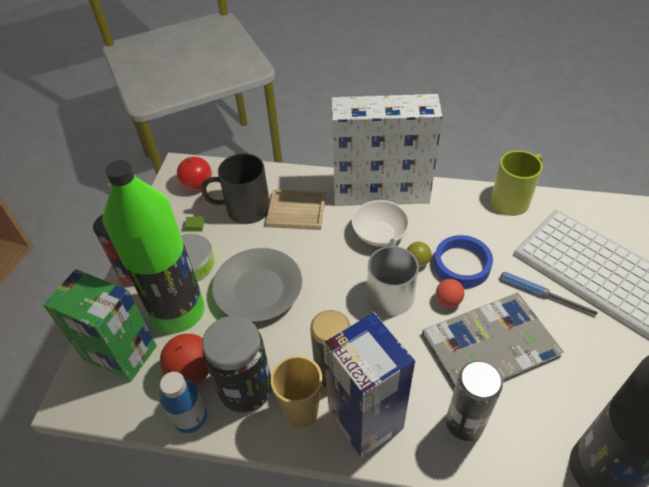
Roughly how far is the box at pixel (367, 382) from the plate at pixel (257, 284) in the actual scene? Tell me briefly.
Just about 14.6 in.
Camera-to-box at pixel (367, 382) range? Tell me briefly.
25.1 in from the camera.
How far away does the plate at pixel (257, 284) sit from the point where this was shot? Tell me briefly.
The depth is 37.9 in.
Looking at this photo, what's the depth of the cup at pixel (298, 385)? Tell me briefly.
Depth: 31.9 in.
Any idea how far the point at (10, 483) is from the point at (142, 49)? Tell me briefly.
Close to 49.6 in.
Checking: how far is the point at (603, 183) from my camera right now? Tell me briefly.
Around 78.7 in.
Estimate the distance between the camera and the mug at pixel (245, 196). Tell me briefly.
I'd say 39.4 in.
